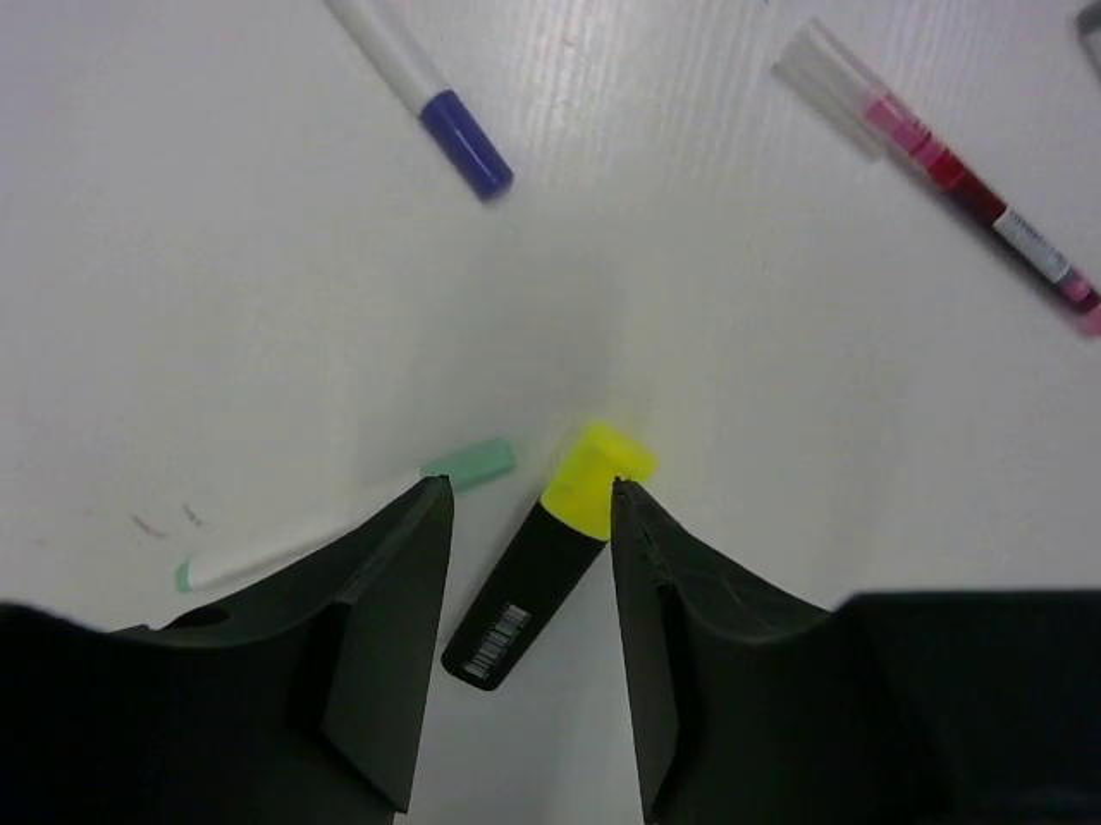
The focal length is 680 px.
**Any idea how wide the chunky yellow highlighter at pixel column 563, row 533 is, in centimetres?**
That'd be about 2.6 centimetres.

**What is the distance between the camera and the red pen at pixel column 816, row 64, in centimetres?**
I'd say 19.7 centimetres.

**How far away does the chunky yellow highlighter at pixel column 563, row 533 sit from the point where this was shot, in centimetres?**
About 21.9 centimetres from the camera.

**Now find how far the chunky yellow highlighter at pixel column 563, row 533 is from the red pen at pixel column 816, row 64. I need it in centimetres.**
roughly 16.2 centimetres

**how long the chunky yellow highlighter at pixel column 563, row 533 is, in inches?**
Looks like 4.1 inches.

